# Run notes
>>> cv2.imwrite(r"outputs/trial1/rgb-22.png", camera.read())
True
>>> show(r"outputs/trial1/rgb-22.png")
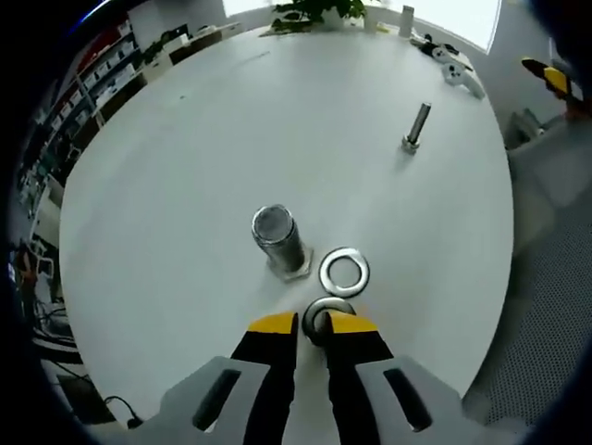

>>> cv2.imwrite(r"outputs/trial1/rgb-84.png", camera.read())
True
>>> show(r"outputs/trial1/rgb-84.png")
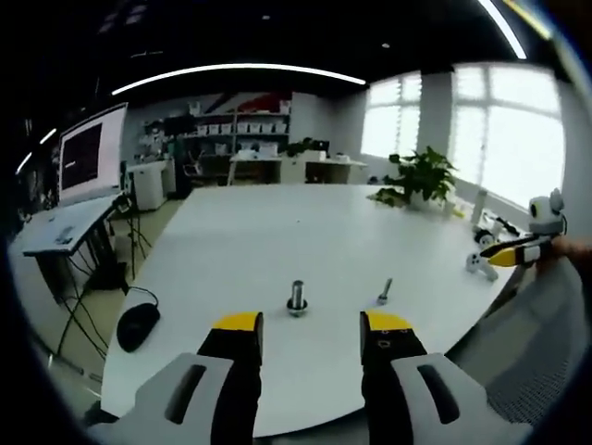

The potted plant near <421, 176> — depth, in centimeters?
83.3 centimeters.

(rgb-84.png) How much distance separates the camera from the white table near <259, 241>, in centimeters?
54.2 centimeters.

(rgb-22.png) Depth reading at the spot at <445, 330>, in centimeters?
10.9 centimeters.

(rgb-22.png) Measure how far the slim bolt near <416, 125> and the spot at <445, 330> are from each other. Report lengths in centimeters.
18.2 centimeters.

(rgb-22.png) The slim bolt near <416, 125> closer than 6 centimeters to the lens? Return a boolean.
False

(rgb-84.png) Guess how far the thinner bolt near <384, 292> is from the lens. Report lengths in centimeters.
34.3 centimeters.

